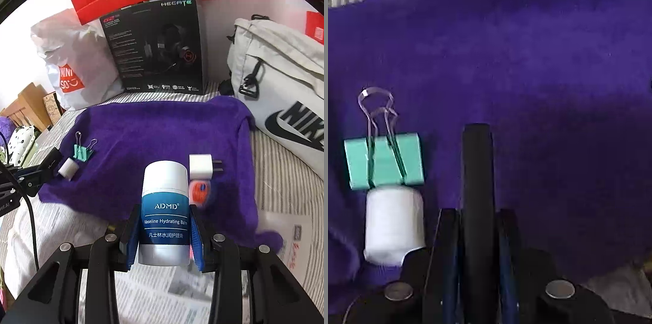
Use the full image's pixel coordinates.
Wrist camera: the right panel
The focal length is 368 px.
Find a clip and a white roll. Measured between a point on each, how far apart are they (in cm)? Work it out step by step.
Clip: pixel (383, 160), depth ≈ 19.4 cm
White roll: pixel (393, 226), depth ≈ 16.0 cm
Offset in the image plane ≈ 3.0 cm
Depth offset = 19.4 - 16.0 = 3.4 cm
Total distance = √(offset in the image plane² + depth offset²) = √(3.0² + 3.4²) = 4.5 cm
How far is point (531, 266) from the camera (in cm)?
9.0
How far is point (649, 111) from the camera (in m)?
0.24
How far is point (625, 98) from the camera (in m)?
0.25
